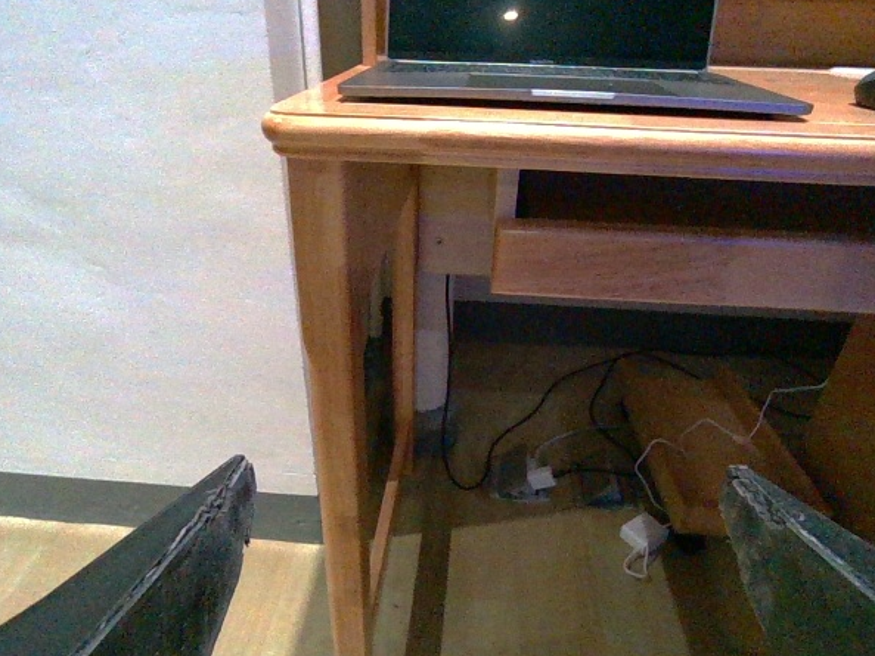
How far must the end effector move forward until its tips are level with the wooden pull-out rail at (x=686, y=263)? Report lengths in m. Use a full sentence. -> The along-axis distance from the fingertips to the wooden pull-out rail at (x=686, y=263) works out to 0.261 m.
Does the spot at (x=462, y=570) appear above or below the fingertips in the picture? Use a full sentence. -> In the picture, the spot at (x=462, y=570) is below the fingertips.
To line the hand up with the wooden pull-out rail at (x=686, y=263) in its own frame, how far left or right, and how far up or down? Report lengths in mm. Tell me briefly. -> Move 145 mm to the right and 58 mm down.
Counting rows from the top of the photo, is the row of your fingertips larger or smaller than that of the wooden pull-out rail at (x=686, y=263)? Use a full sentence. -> The row number is larger for the fingertips.
